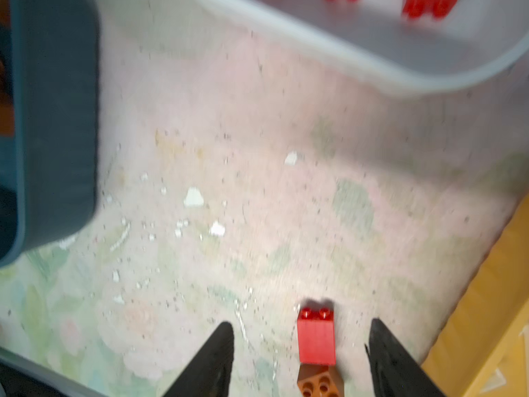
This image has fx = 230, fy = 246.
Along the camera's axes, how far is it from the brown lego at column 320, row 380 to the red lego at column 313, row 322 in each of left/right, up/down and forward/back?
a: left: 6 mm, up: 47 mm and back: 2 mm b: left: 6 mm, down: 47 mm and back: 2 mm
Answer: a
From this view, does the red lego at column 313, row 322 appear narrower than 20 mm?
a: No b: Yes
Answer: a
